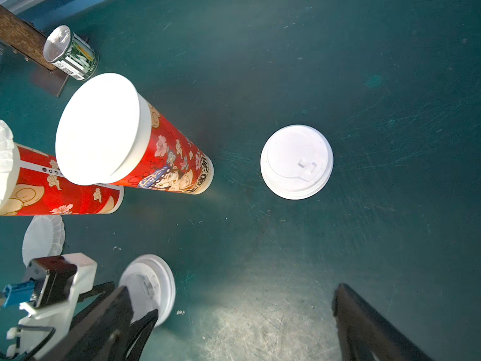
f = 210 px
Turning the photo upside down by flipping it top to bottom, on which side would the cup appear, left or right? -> left
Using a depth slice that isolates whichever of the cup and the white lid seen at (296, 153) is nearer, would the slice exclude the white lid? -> yes
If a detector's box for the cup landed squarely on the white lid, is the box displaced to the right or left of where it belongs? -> right
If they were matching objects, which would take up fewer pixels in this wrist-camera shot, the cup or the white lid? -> the white lid
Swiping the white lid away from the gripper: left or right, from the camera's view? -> right
